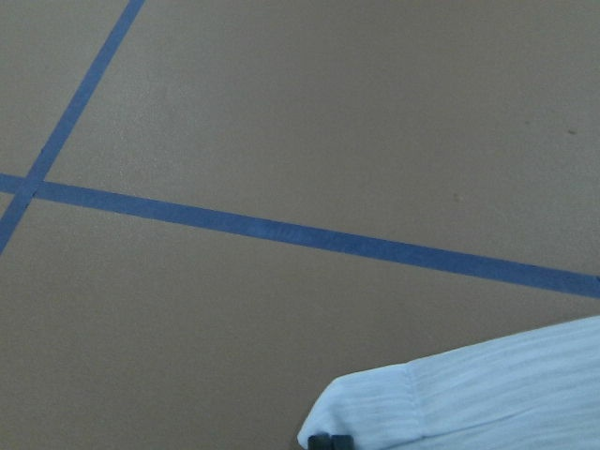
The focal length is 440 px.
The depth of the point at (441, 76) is 0.240 m.
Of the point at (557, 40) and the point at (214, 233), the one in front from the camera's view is the point at (214, 233).
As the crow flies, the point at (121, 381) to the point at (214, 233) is 0.073 m.
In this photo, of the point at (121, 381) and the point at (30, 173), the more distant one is the point at (30, 173).
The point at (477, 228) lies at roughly 0.198 m from the camera.
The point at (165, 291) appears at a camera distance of 0.194 m.
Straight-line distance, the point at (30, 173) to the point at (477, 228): 0.225 m.
